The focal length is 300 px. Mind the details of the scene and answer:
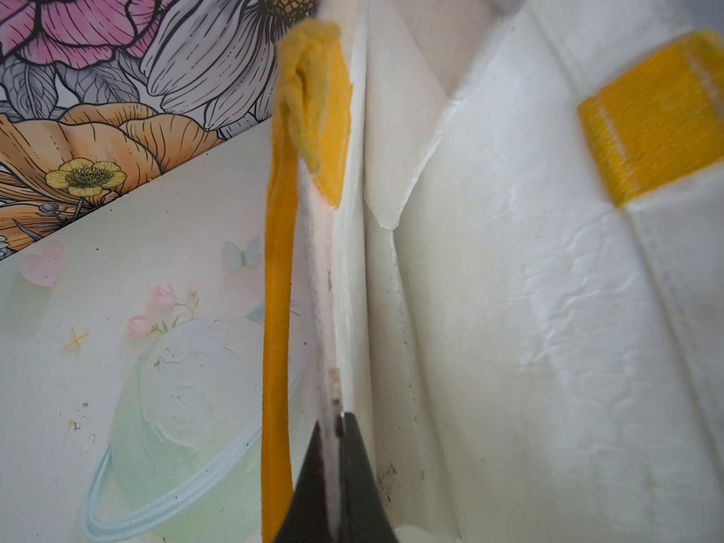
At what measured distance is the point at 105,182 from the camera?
30.6 centimetres

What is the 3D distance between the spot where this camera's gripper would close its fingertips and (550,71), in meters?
0.13

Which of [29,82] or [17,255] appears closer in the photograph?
[29,82]

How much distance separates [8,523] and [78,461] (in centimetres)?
8.1

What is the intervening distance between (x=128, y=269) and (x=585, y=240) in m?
0.39

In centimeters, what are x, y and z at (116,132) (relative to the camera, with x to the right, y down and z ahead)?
(-23.0, -12.2, 26.3)

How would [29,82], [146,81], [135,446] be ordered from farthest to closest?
[135,446], [146,81], [29,82]

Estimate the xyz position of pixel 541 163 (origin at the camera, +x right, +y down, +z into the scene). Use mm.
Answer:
(64, -37, 115)

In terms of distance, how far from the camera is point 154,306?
30.6 centimetres

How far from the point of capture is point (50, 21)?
0.18 m

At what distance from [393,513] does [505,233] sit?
0.12 metres

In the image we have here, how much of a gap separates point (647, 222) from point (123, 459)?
412 mm

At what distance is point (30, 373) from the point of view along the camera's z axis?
292 mm

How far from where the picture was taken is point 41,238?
32.2cm

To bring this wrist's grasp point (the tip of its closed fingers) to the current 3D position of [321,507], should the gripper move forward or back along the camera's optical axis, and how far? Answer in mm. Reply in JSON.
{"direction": "back", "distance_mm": 33}

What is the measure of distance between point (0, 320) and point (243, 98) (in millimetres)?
348

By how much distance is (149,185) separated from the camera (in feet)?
1.07

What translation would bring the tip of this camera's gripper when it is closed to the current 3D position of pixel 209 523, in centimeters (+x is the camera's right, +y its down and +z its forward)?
(-13.3, 16.8, 17.8)

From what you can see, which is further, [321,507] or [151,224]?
[151,224]

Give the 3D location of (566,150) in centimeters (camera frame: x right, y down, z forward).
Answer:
(7.2, -4.0, 11.3)

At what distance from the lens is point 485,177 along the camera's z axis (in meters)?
0.12

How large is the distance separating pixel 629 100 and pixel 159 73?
31.2 cm

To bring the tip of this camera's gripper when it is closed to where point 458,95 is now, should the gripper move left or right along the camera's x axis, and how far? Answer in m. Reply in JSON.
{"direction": "right", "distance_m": 0.034}

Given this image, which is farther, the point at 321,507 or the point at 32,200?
the point at 32,200

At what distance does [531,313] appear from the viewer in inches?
4.79

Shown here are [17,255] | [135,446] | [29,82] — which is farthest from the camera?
[17,255]

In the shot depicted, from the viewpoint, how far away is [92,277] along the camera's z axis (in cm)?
30.9
